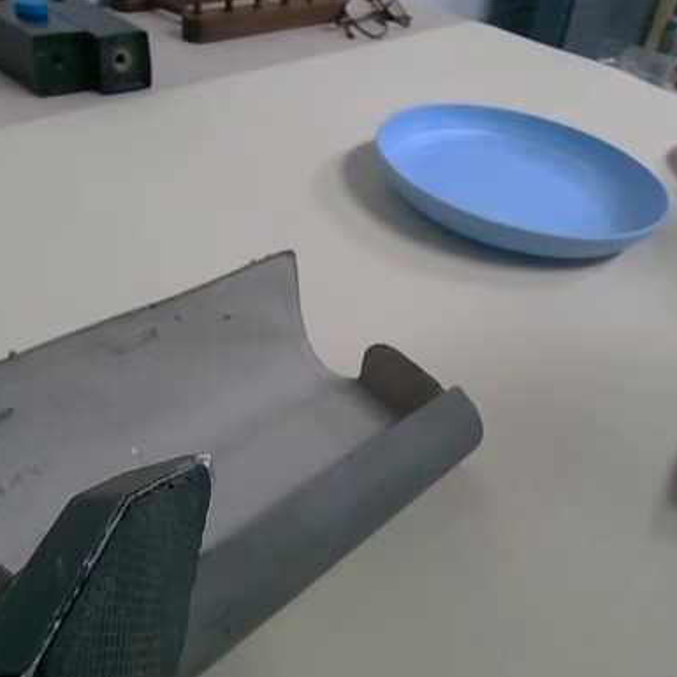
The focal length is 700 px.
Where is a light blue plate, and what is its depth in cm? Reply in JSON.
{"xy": [523, 183], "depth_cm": 45.7}
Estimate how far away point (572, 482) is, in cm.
26.4
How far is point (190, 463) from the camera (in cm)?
9.8
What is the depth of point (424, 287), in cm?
34.8
